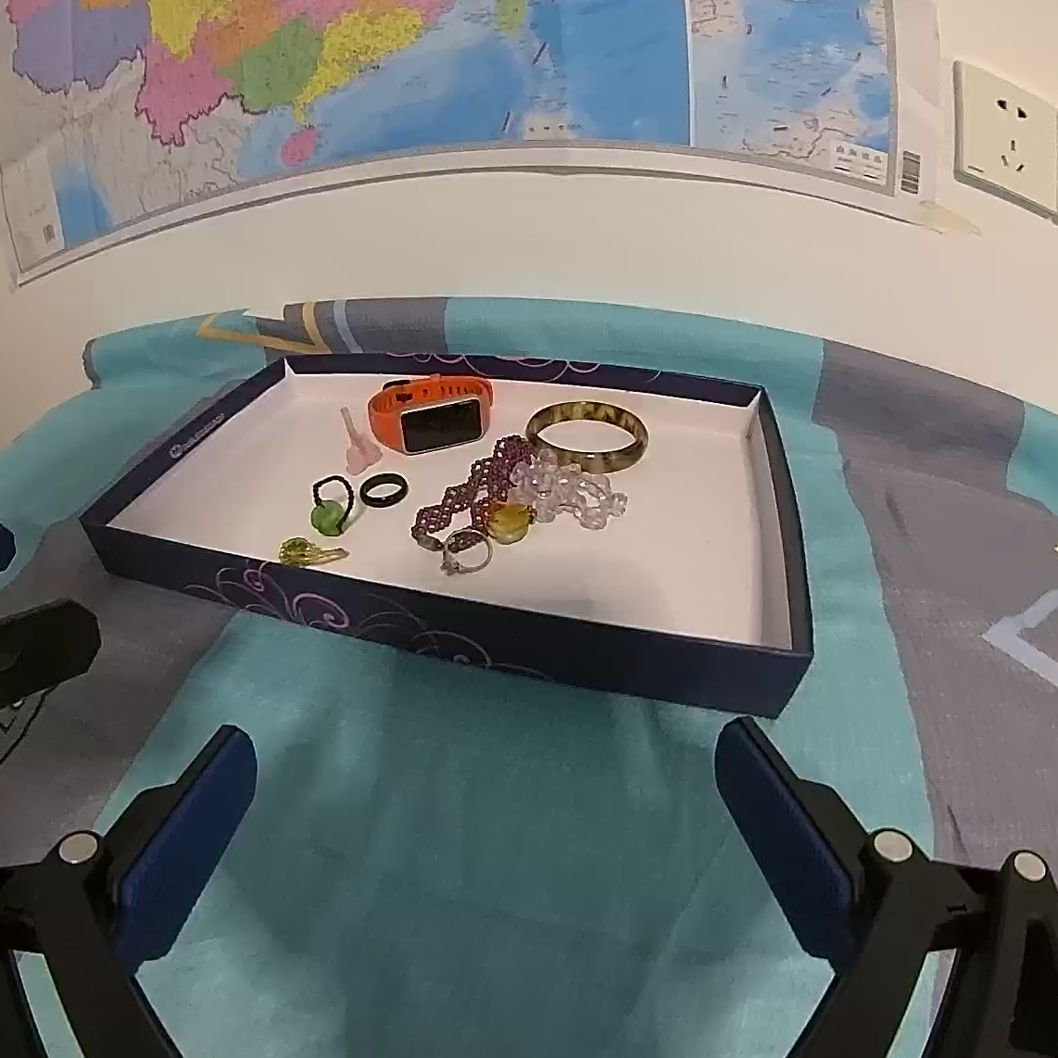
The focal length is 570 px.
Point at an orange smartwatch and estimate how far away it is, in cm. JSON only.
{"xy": [430, 413], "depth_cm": 27.0}
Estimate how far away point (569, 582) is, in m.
0.208
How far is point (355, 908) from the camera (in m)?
0.125
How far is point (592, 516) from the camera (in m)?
0.229
